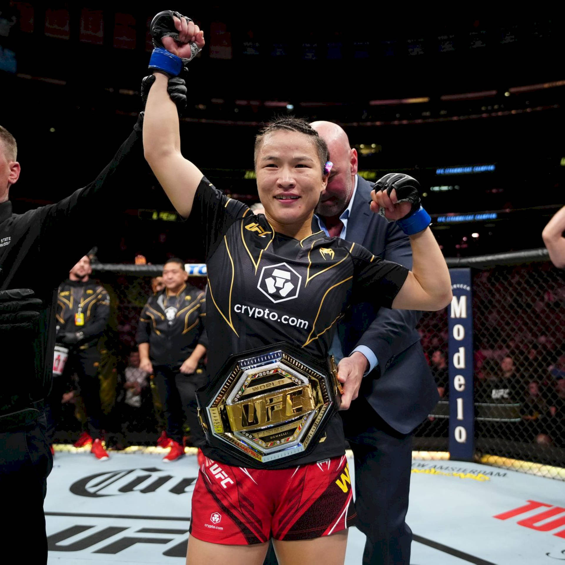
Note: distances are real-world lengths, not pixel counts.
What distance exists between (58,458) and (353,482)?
243 cm

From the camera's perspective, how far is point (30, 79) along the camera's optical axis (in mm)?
14617

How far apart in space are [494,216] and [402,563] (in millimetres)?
18810

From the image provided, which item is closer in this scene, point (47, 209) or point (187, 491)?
point (47, 209)

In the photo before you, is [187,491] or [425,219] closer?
[425,219]

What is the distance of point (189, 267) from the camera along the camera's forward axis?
486 cm

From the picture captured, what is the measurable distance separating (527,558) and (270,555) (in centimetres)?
145

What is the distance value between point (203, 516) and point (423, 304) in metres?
0.71

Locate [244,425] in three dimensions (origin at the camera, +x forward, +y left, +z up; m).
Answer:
(1.17, 0.08, -0.32)

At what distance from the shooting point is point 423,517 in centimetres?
296

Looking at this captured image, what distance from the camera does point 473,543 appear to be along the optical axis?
8.44 ft

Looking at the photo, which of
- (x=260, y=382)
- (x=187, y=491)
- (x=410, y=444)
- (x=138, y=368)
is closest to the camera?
(x=260, y=382)

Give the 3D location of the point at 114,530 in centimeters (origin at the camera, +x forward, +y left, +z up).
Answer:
(273, 87, -128)

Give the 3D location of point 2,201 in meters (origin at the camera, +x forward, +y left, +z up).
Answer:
(1.53, 0.81, 0.23)

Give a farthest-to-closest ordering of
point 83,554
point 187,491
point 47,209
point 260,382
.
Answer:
point 187,491, point 83,554, point 47,209, point 260,382

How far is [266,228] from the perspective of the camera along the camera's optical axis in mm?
1288

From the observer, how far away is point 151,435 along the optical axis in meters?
4.85

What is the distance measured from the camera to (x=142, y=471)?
12.9 ft

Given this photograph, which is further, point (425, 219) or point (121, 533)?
point (121, 533)

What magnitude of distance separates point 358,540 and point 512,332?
19.0ft

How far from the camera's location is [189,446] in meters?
4.64

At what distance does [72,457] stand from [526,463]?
3.58m

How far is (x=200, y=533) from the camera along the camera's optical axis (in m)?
1.14
